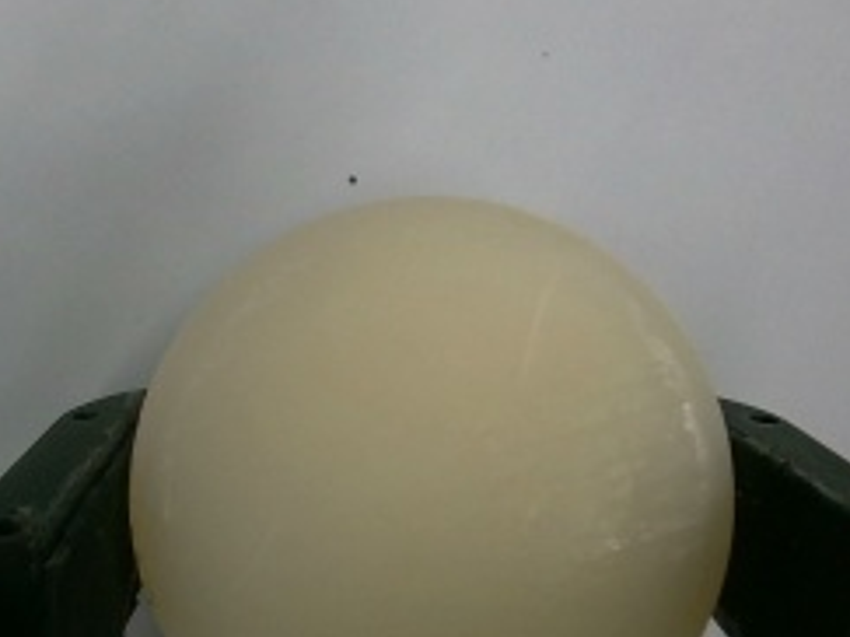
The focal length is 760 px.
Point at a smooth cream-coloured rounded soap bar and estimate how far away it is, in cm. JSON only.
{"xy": [431, 488], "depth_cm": 7.2}
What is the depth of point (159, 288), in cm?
11.6
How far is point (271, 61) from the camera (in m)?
0.119
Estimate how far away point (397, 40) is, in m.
0.120
